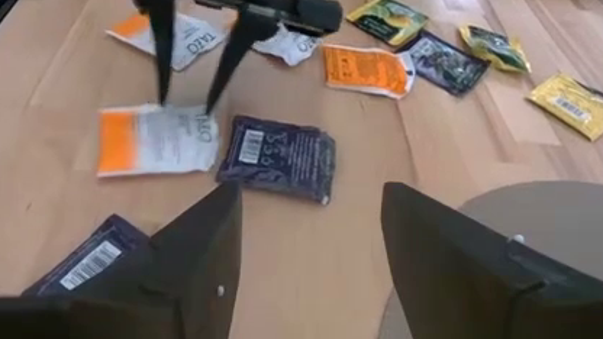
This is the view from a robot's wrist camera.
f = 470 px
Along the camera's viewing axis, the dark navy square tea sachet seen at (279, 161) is 31.8 cm out.
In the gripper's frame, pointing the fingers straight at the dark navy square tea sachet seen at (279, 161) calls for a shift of 0.7 cm to the left and 8.1 cm down.
